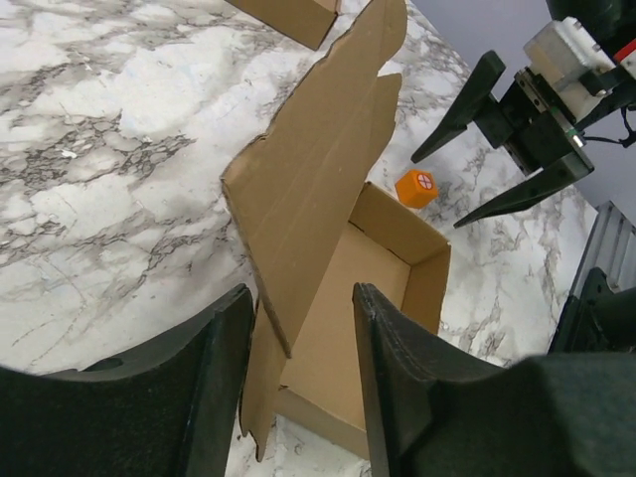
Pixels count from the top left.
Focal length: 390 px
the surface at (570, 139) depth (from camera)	29.9 cm
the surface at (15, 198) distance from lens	23.6 cm
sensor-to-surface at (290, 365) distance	27.3 cm
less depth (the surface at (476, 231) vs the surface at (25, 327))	The surface at (25, 327)
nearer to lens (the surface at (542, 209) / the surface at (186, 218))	The surface at (186, 218)
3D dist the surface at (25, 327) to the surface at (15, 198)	8.2 cm
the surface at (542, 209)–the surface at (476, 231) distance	18.0 cm
